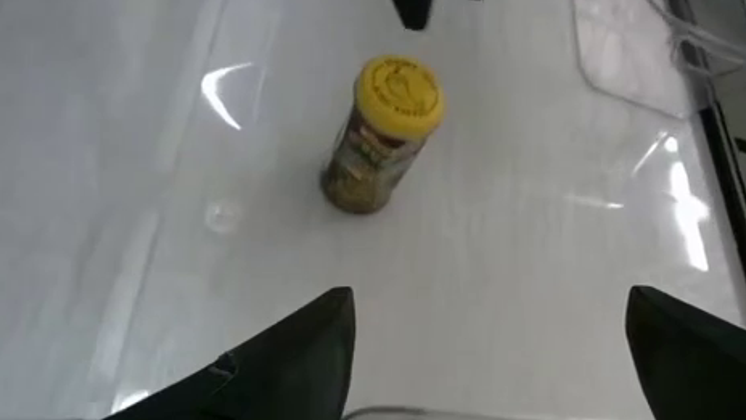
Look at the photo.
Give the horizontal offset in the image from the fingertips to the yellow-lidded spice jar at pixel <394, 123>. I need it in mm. Left by 41 mm
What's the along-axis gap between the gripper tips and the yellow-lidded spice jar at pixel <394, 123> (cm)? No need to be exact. 17 cm
